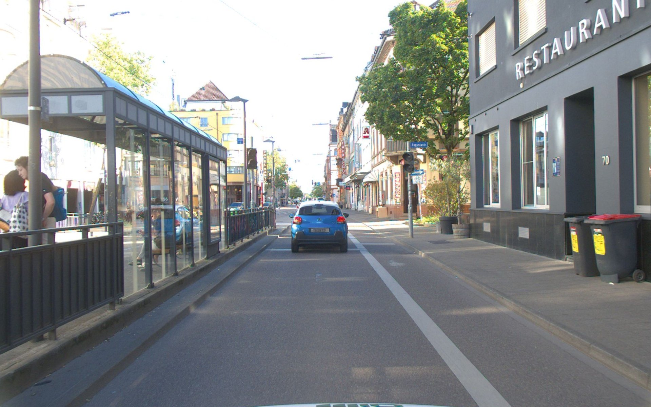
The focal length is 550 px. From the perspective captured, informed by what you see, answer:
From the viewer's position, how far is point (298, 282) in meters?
10.2

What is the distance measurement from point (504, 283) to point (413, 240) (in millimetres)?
9176

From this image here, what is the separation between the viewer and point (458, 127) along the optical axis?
100.0ft

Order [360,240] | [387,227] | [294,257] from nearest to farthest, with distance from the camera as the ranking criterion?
[294,257] → [360,240] → [387,227]

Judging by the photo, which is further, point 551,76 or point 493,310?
point 551,76

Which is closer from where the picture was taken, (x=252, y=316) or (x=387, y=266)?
(x=252, y=316)

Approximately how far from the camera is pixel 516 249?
14.2m

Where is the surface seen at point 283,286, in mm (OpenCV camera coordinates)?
(-832, 1462, 9715)

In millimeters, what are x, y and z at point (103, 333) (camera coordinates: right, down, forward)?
(-2315, 1294, 5572)

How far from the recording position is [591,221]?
9.38 metres

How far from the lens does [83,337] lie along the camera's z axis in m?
5.07

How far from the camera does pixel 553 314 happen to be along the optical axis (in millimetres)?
6867

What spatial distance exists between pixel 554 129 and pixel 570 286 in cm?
473

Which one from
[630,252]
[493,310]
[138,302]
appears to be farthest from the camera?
[630,252]

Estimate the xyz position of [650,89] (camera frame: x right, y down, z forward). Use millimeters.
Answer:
(5742, -1898, 9835)

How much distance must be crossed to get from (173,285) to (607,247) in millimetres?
6944

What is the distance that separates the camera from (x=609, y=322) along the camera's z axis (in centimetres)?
638

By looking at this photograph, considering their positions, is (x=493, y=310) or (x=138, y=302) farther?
(x=493, y=310)

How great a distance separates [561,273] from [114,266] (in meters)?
7.72

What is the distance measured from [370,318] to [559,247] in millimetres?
6768

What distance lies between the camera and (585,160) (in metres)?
11.8

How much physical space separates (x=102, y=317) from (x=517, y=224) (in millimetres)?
11369

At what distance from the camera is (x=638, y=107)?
964 centimetres
